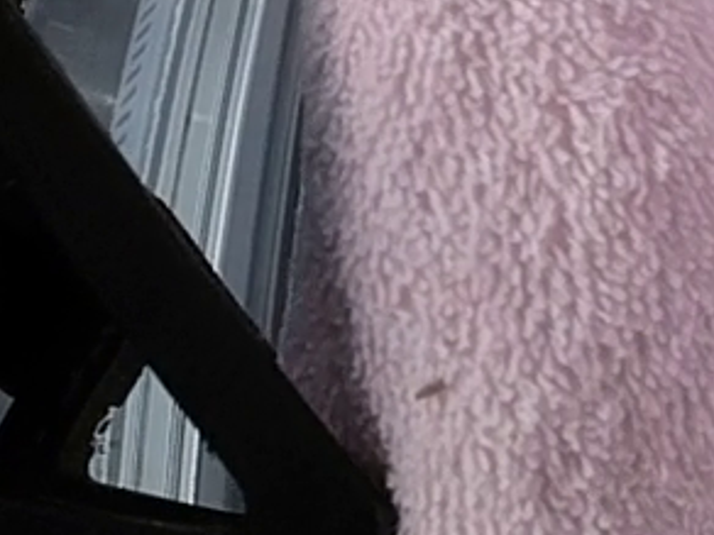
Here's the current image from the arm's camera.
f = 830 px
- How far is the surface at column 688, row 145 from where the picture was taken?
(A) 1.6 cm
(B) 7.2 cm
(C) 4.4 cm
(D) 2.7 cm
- B
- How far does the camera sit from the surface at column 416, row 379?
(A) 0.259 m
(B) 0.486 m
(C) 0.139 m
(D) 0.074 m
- D
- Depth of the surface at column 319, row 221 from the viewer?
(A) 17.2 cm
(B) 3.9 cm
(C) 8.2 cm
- C
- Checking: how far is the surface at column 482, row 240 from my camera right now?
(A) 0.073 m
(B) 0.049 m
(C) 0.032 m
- A
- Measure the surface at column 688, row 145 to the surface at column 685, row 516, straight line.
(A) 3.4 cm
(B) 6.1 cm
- A
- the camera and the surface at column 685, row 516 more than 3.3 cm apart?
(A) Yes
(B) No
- A
